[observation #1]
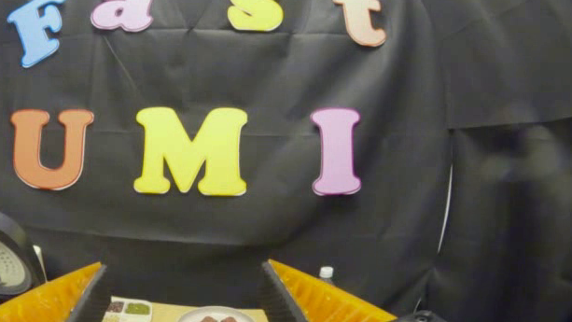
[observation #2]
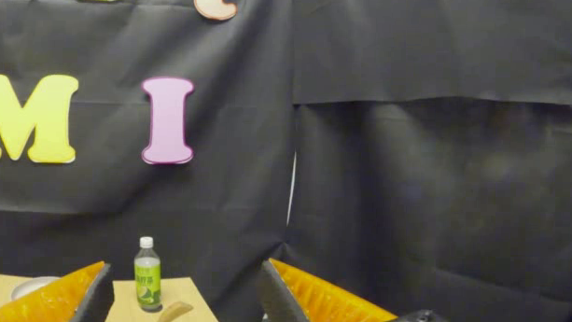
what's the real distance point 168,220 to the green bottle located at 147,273 My estimate is 12.9 in.
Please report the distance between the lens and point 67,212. The camera is 27.7 in from point 67,212.
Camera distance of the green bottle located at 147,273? I'd estimate 22.9 in.
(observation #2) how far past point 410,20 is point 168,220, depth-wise That's about 5.5 in.
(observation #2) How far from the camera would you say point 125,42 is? 31.4 in from the camera.
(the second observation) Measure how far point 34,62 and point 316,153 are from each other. roughly 39.0 in
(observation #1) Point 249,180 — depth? Roughly 36.7 in from the viewpoint.
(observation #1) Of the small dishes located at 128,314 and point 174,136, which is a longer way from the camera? It's point 174,136.
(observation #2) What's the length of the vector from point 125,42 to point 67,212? Approximately 25.9 in.
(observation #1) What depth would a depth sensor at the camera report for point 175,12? 35.9 in.
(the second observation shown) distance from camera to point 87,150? Point 87,150 sits about 29.2 in away.
